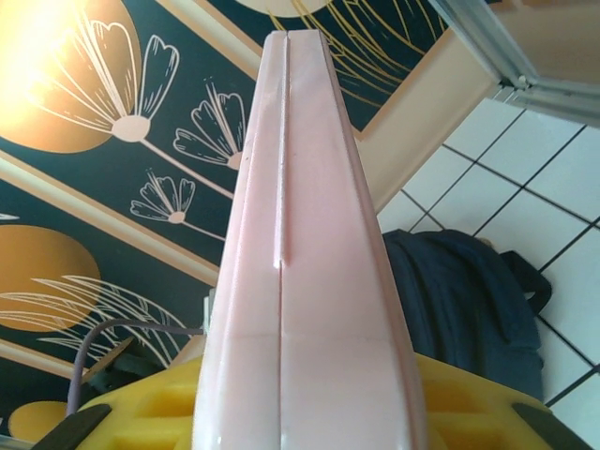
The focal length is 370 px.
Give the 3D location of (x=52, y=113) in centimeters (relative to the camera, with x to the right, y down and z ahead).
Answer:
(-35.9, -16.7, 53.1)

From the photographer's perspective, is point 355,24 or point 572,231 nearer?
point 572,231

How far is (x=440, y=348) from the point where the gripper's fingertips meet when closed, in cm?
25.9

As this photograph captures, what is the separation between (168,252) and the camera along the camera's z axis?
0.667m

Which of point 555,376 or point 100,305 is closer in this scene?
point 555,376

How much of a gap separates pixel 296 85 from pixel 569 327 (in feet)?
1.161

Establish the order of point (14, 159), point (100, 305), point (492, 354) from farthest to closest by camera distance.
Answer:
1. point (100, 305)
2. point (14, 159)
3. point (492, 354)

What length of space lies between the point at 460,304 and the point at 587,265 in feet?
0.442

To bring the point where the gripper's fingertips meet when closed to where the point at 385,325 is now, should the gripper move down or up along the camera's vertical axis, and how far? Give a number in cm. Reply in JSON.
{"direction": "up", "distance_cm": 2.0}

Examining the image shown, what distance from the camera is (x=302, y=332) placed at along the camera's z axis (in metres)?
0.055

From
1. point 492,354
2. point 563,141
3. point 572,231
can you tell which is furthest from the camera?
point 563,141

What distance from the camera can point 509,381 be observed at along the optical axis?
305 mm

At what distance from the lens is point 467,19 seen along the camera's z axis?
0.552 meters

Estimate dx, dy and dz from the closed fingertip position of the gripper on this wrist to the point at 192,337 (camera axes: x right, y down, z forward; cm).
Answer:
(-22.3, 18.8, 66.7)

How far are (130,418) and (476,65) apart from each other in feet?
2.310

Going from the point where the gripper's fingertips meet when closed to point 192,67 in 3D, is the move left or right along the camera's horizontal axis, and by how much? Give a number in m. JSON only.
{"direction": "left", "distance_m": 0.159}

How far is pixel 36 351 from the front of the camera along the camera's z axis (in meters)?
0.717

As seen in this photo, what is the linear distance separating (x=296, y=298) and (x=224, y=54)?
55.9 cm

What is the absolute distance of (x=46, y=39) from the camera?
49.0cm

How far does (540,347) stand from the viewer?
34.5 centimetres

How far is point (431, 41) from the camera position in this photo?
1.904ft

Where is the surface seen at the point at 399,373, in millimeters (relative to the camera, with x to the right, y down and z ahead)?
(14, 19, 50)

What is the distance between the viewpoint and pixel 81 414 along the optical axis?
61 mm

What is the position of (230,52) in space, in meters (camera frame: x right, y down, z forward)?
(-0.102, -0.259, 0.538)

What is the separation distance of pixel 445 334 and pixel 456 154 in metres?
0.356

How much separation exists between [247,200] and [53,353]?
84.4 cm

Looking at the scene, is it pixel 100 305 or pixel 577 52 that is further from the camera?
pixel 100 305
